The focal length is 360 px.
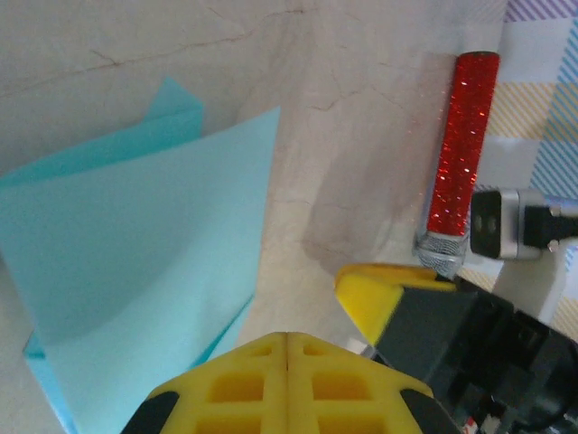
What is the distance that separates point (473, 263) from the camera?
697mm

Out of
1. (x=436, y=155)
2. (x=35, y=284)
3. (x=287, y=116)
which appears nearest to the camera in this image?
(x=35, y=284)

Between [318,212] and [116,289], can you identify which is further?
[318,212]

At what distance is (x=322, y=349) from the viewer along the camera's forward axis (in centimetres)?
8.0

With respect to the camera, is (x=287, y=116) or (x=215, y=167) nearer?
(x=215, y=167)

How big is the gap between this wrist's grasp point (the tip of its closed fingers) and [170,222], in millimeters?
65

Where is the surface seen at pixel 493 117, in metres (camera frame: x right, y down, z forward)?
(0.359, -0.172, 0.602)

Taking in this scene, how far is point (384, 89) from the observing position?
250 millimetres

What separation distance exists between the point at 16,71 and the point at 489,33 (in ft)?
1.748

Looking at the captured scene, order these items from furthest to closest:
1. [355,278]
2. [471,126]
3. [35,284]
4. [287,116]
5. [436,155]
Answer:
1. [436,155]
2. [471,126]
3. [355,278]
4. [287,116]
5. [35,284]

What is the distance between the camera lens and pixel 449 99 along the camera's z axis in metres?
0.379

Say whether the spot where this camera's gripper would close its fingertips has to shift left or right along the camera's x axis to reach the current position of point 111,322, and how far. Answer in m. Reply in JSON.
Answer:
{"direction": "left", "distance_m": 0.058}

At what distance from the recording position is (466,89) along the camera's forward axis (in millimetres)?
354

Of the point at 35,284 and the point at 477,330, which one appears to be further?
the point at 477,330

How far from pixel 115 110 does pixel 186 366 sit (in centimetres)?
11.0

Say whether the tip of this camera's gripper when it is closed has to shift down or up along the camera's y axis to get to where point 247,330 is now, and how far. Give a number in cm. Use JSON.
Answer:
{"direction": "down", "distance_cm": 2.5}

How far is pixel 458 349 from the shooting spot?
178 mm

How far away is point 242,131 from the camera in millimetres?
152

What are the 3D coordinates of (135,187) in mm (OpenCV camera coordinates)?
(-48, -10, 114)

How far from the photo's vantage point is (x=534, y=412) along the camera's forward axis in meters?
0.183

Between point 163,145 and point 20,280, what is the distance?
0.060m

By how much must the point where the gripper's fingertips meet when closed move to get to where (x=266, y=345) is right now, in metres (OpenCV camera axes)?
(-0.005, -0.006, -0.011)

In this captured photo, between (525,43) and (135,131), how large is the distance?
65.1 centimetres

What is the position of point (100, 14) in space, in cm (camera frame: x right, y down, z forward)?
(-5.2, -5.8, 10.0)

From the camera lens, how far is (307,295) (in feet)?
0.769

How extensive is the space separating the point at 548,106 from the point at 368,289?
557 mm
